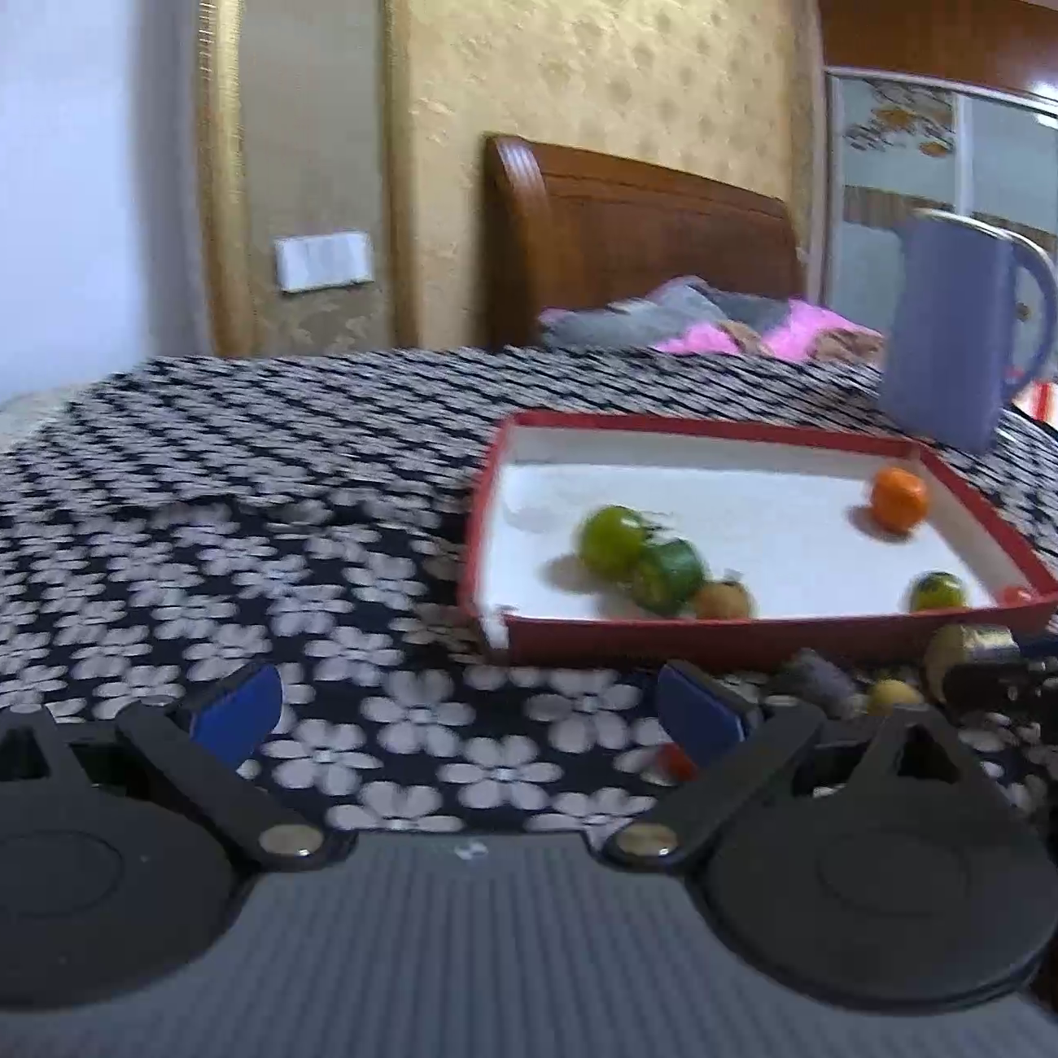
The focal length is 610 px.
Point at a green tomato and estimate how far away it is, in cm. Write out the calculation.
Position in the image: (613, 534)
Edge pixels: (591, 572), (629, 509)
Apparent size = sqrt((629 - 591)^2 + (572 - 509)^2) = 74 px
True size ≈ 3.4 cm
Distance = focal length * true size / apparent size = 610 * 3.4 / 74 = 28.0 cm
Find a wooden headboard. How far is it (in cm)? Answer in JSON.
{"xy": [581, 229], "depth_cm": 126.6}
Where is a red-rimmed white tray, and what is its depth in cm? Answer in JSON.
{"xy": [767, 501], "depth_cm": 34.4}
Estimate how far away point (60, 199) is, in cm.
66.9
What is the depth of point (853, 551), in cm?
29.6
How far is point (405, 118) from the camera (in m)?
0.93
